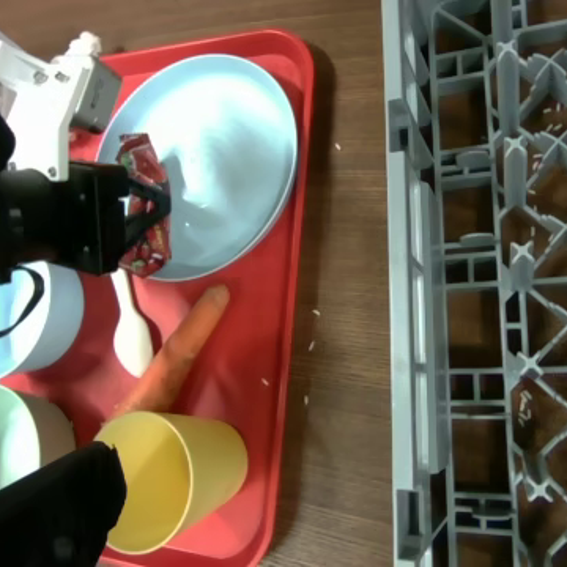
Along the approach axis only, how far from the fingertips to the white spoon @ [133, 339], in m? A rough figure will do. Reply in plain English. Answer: Ignoring sideways offset, the white spoon @ [133, 339] is ahead of the fingertips along the approach axis by 0.26 m.
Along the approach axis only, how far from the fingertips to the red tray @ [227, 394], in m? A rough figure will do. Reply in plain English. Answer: Ignoring sideways offset, the red tray @ [227, 394] is ahead of the fingertips along the approach axis by 0.23 m.
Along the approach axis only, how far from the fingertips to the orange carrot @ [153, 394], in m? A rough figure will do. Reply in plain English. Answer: Ignoring sideways offset, the orange carrot @ [153, 394] is ahead of the fingertips along the approach axis by 0.22 m.
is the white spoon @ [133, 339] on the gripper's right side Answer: no
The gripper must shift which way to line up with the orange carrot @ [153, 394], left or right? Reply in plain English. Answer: In the photo, the orange carrot @ [153, 394] is found to the left of the gripper.
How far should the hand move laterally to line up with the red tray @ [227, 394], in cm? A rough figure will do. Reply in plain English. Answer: Laterally, the red tray @ [227, 394] lies away from the gripper tips by 9 cm left.
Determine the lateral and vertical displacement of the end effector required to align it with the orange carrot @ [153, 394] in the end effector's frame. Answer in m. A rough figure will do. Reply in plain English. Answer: The alignment correction needed for the orange carrot @ [153, 394] in the gripper frame is 0.14 m left and 0.15 m down.
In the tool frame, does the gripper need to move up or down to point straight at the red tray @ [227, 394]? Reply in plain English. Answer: For pointing at the red tray @ [227, 394], the required vertical shift in the tool frame is down.
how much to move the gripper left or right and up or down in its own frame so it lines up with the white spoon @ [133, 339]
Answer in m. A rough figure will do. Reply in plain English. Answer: To line the gripper up with the white spoon @ [133, 339] in its own frame, it should move 0.17 m left and 0.13 m down.
